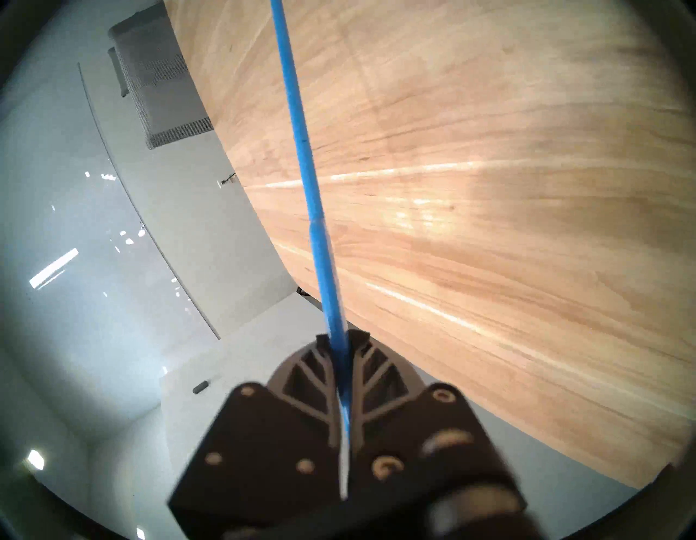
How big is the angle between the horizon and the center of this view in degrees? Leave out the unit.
23

